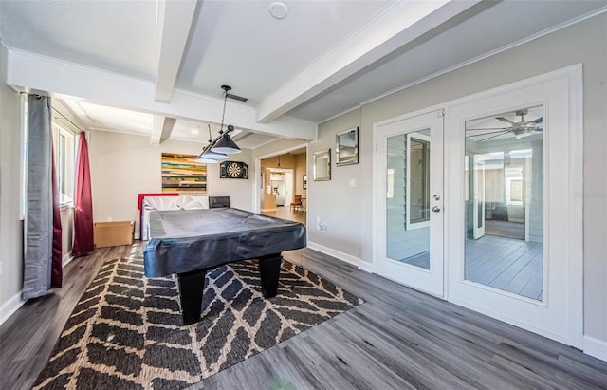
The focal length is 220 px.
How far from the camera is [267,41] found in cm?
195

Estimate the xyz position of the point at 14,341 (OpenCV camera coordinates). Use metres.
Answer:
(-2.18, 1.10, 1.69)

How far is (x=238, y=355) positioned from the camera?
1.58 m

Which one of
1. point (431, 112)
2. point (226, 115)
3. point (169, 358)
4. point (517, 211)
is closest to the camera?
point (169, 358)

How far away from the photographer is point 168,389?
1.30 metres

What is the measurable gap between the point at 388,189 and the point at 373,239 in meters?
0.75

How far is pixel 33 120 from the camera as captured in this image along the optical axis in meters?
2.33

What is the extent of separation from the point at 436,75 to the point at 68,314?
438 centimetres

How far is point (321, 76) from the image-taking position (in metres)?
2.26

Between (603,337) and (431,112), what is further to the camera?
(431,112)

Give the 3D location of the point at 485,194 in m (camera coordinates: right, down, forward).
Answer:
(1.84, -0.01, 2.26)

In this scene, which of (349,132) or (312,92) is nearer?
(312,92)

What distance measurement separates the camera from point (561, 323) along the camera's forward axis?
1.73 meters

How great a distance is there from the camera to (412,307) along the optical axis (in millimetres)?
2248

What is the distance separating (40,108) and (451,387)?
14.3 feet

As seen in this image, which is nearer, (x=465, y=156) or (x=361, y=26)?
(x=361, y=26)

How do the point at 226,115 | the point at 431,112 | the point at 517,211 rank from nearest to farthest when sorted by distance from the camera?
the point at 517,211 < the point at 431,112 < the point at 226,115

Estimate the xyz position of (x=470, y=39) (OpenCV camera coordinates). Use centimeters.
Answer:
(142, -132, 189)

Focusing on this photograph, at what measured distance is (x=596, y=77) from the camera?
1597 mm

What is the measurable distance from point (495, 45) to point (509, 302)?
2278 millimetres

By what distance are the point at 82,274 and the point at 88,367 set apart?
2.18 metres

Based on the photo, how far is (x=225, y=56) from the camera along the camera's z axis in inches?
85.8

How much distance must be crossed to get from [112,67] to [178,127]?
228 centimetres
